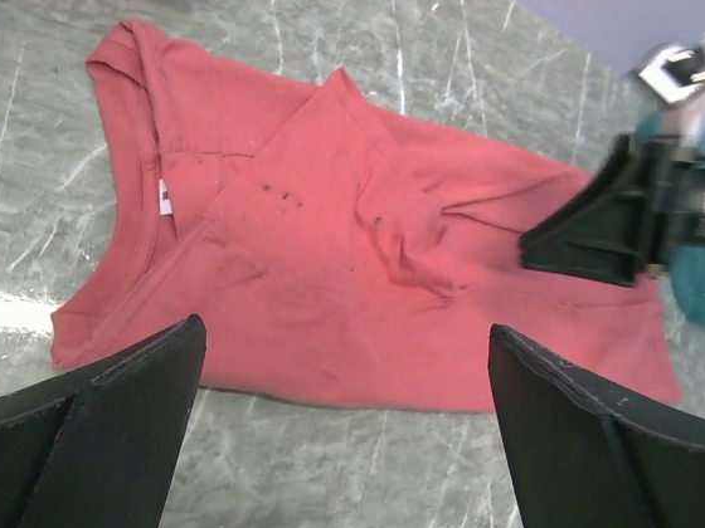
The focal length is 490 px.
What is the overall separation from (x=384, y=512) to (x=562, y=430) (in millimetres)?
304

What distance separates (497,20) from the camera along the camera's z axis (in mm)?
580

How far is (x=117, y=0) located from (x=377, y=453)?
1.220 feet

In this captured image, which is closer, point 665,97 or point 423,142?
point 665,97

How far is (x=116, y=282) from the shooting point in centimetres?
29.8

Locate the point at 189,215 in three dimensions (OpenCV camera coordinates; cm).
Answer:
(-10.6, -3.1, 32.3)

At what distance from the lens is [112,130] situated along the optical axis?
1.050 ft

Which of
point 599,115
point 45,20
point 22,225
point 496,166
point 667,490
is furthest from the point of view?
point 599,115

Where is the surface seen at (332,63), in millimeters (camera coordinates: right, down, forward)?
(-17, -175, 433)

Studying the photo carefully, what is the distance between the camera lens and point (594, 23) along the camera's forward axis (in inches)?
25.00

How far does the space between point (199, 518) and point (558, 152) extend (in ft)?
1.728

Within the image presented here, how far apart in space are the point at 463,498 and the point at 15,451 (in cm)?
38.8

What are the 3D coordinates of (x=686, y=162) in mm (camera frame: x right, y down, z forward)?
(215, -65, 310)

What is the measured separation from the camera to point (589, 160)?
612 mm

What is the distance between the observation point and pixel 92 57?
1.051ft

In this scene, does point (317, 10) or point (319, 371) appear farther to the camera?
point (317, 10)

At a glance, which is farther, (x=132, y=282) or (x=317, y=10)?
(x=317, y=10)

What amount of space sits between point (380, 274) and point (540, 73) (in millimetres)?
380

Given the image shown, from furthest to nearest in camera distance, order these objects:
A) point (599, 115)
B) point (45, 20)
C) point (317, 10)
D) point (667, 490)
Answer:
point (599, 115) → point (317, 10) → point (45, 20) → point (667, 490)

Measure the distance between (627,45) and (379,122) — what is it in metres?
0.460

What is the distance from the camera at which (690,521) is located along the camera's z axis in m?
0.056

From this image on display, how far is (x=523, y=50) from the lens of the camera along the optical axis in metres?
0.592

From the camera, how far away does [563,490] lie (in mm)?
90
